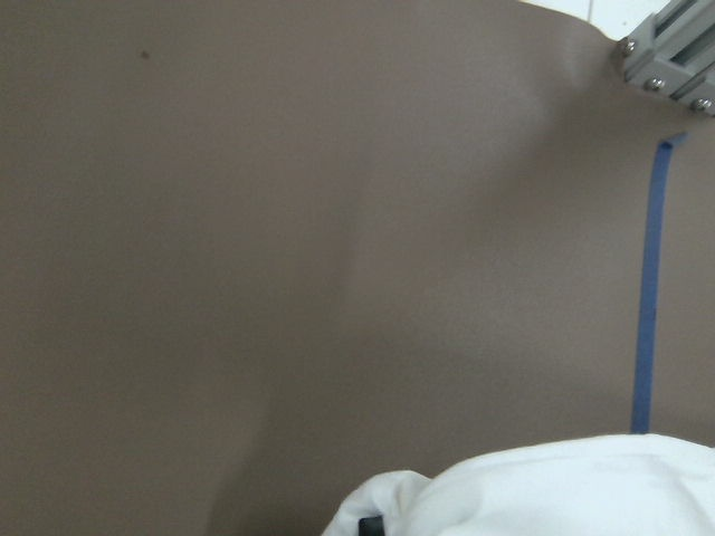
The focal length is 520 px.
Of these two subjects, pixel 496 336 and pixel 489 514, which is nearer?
pixel 489 514

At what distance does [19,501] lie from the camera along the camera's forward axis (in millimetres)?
186

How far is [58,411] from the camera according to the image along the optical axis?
0.197 meters

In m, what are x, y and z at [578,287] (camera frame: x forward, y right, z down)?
(0.264, 0.112, 0.008)

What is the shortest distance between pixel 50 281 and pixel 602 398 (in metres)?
0.251

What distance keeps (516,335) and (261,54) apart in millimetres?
186

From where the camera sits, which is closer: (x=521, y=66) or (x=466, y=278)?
(x=466, y=278)

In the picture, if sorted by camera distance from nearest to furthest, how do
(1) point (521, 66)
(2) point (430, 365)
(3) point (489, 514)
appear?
(3) point (489, 514) → (2) point (430, 365) → (1) point (521, 66)

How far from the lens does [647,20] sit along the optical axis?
0.293 metres

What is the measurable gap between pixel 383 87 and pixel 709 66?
180mm

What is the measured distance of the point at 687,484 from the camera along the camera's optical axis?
0.691ft

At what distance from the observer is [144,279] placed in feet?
0.713

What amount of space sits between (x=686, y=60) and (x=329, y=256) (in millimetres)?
226

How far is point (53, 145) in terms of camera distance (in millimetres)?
223

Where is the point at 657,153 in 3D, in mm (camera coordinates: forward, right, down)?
(300, 173, -68)

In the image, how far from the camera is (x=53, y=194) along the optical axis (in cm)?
21.8

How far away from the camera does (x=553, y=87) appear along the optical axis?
29.6 cm

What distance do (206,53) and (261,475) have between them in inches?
7.71

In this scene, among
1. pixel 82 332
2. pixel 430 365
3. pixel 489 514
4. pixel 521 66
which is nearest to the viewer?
pixel 489 514

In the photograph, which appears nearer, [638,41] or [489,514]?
[489,514]

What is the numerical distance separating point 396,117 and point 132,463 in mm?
198

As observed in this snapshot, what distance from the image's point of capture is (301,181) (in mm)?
245

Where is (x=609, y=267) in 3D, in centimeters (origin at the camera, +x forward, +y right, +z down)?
(27.2, 13.1, -0.2)
